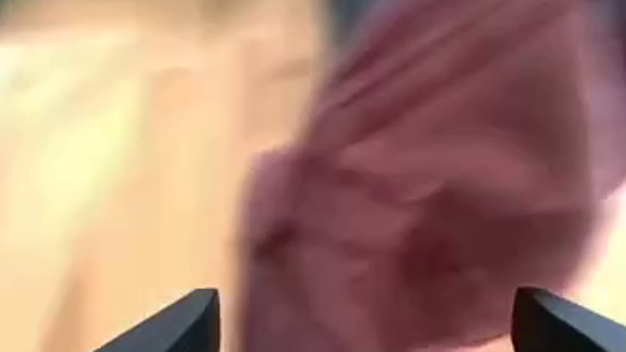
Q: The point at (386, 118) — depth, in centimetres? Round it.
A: 11
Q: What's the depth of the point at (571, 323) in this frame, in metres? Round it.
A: 0.09
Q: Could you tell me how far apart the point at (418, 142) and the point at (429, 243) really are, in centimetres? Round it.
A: 2
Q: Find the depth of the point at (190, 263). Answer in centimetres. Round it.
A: 36
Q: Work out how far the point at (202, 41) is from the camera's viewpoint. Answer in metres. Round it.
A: 0.46
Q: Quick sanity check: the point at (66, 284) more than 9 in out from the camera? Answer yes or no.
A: yes
